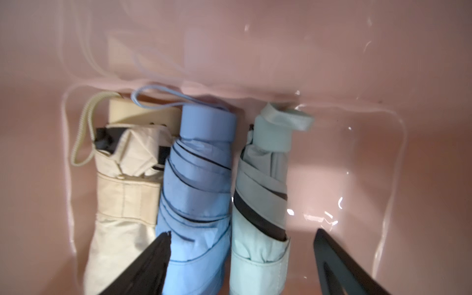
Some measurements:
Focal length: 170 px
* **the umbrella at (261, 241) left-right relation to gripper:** Right
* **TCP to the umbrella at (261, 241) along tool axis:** 0.016 m
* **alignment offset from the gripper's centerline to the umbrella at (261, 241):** 0.014 m right, then 0.020 m down
